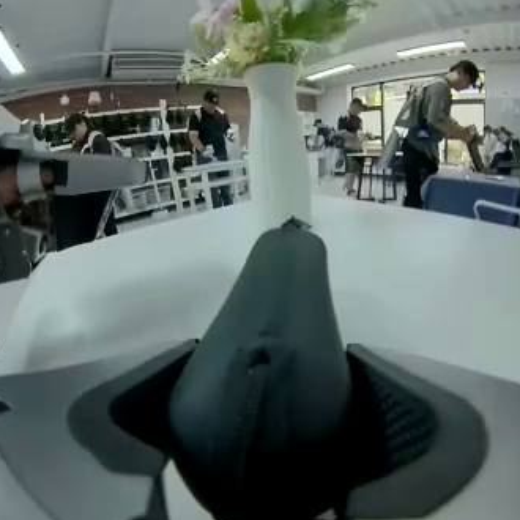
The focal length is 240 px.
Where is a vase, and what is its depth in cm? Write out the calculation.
Location: (279, 174)
Opposite edges: (249, 147), (304, 143)
Span in the image = sqrt((304 - 249)**2 + (147 - 143)**2) = 55 px
Actual span ~ 7.4 cm
Distance from the camera = focal length * actual span / span in the image = 240 * 7.4 / 55 = 32.3 cm
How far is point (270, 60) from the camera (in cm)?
26.8
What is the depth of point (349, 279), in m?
0.22
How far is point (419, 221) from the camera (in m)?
0.36
